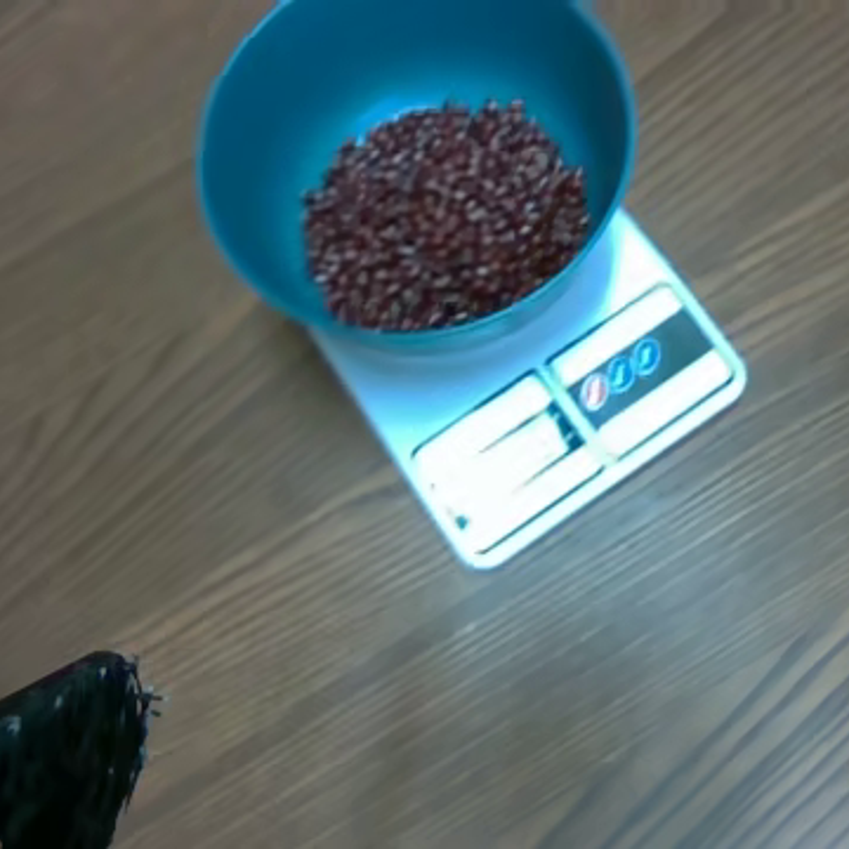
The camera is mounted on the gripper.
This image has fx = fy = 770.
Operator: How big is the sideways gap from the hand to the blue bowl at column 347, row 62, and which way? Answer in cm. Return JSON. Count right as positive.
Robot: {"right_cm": -7.5}
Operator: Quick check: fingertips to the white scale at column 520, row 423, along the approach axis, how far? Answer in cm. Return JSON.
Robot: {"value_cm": 23.9}
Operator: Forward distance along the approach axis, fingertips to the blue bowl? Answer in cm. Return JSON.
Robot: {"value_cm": 30.7}
